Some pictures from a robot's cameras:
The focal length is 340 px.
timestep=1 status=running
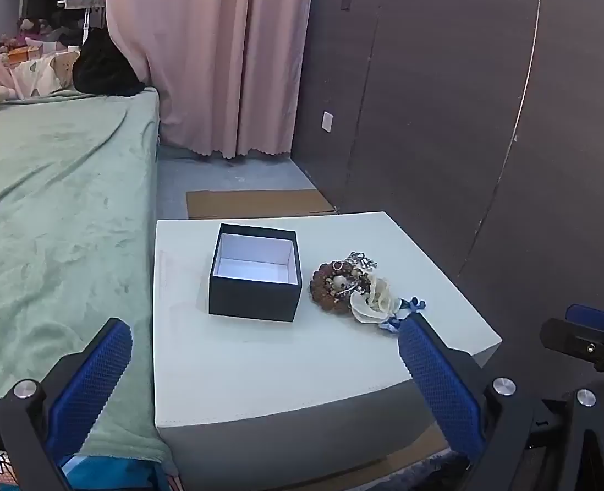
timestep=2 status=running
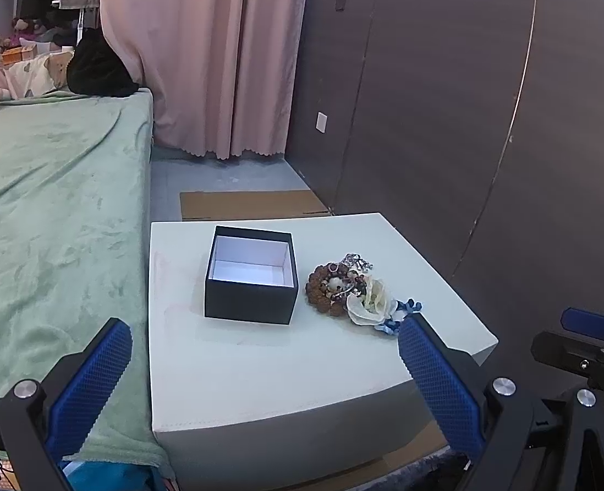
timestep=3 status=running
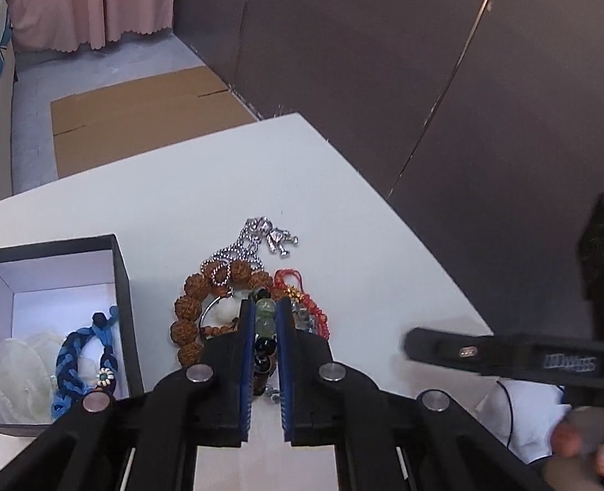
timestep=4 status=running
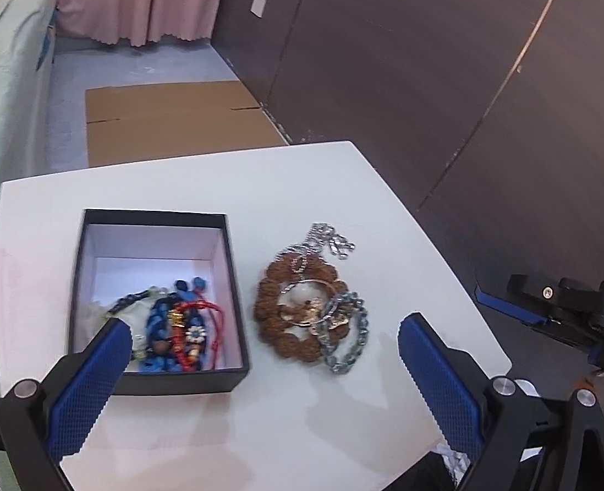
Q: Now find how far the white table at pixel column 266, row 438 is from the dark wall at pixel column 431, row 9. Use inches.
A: In the real scene, the dark wall at pixel column 431, row 9 and the white table at pixel column 266, row 438 are separated by 33.3in, point to point.
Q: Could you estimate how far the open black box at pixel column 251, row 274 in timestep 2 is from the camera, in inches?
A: From where the picture was taken, the open black box at pixel column 251, row 274 in timestep 2 is about 18.6in away.
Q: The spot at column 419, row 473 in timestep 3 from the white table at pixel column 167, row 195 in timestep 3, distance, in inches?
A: A straight line from the spot at column 419, row 473 in timestep 3 to the white table at pixel column 167, row 195 in timestep 3 would be 11.3in long.
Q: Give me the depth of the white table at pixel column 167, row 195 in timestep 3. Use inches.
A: The range from the camera to the white table at pixel column 167, row 195 in timestep 3 is 11.2in.
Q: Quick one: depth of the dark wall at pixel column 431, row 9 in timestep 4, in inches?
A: From the lens, the dark wall at pixel column 431, row 9 in timestep 4 is about 23.6in away.
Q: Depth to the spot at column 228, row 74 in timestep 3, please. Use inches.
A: Looking through the camera, the spot at column 228, row 74 in timestep 3 is about 45.9in away.
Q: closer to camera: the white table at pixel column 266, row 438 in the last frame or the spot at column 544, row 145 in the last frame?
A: Between the spot at column 544, row 145 in the last frame and the white table at pixel column 266, row 438 in the last frame, the nearer to the camera turns out to be the white table at pixel column 266, row 438 in the last frame.
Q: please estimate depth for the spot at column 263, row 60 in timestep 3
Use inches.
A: The distance between the lens and the spot at column 263, row 60 in timestep 3 is 38.0in.
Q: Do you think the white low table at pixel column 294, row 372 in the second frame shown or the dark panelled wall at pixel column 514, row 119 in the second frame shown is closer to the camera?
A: Comparing the white low table at pixel column 294, row 372 in the second frame shown and the dark panelled wall at pixel column 514, row 119 in the second frame shown, the smaller distance from the camera belongs to the white low table.
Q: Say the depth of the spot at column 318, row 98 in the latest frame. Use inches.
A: The image puts the spot at column 318, row 98 in the latest frame at a depth of 39.8in.
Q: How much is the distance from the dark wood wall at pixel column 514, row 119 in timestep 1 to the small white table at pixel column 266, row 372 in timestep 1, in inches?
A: The vector from the dark wood wall at pixel column 514, row 119 in timestep 1 to the small white table at pixel column 266, row 372 in timestep 1 has a length of 31.5in.
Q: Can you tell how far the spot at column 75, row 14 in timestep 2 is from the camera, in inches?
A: Looking through the camera, the spot at column 75, row 14 in timestep 2 is about 61.0in away.
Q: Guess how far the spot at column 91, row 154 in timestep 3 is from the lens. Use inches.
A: The depth of the spot at column 91, row 154 in timestep 3 is 33.7in.
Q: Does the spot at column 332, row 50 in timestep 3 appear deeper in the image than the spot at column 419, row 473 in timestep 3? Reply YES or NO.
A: YES
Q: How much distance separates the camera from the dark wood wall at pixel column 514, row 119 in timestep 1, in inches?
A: From where the picture was taken, the dark wood wall at pixel column 514, row 119 in timestep 1 is about 26.9in away.
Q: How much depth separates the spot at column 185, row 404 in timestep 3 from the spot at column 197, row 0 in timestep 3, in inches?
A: Relative to the camera, the spot at column 197, row 0 in timestep 3 is deeper than the spot at column 185, row 404 in timestep 3 by 41.3in.
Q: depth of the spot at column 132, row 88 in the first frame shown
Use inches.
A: Looking through the camera, the spot at column 132, row 88 in the first frame shown is about 52.4in away.
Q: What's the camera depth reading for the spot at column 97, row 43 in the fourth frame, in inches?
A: As far as I can tell, the spot at column 97, row 43 in the fourth frame is 47.8in from the camera.
